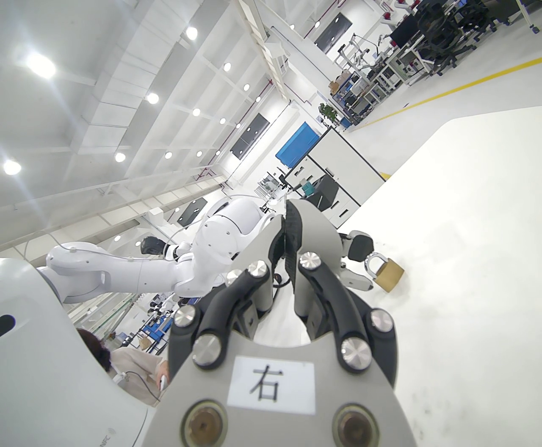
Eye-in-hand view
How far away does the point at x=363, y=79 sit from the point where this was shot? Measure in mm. 4785
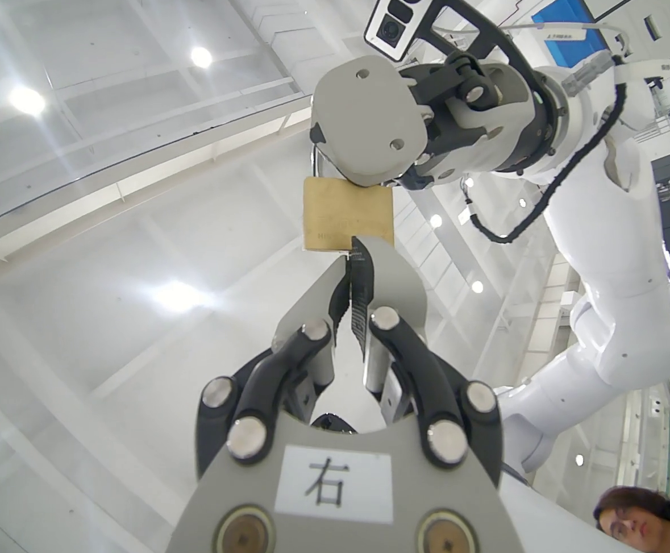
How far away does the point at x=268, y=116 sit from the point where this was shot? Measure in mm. 2994
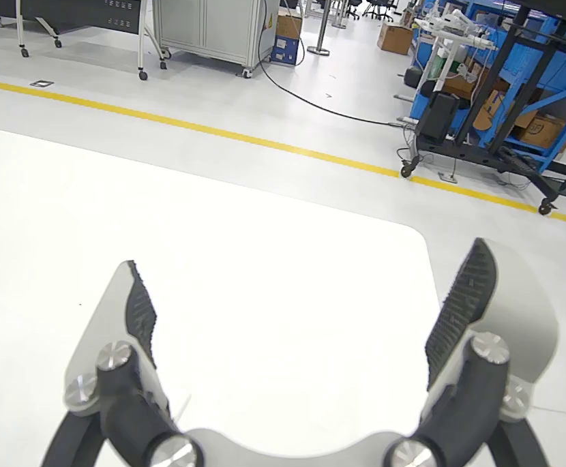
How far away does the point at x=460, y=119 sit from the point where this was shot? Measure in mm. 2410
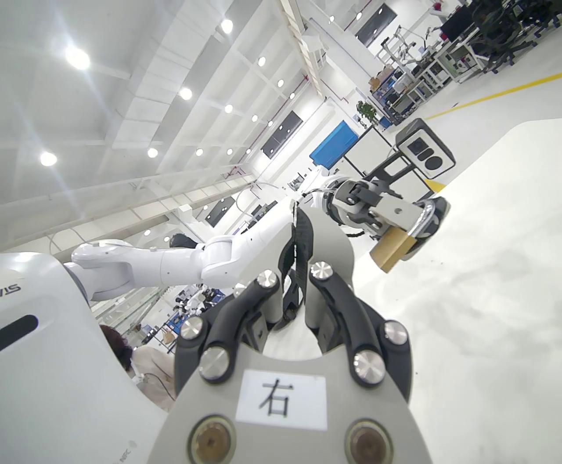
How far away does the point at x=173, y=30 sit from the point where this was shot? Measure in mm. 2542
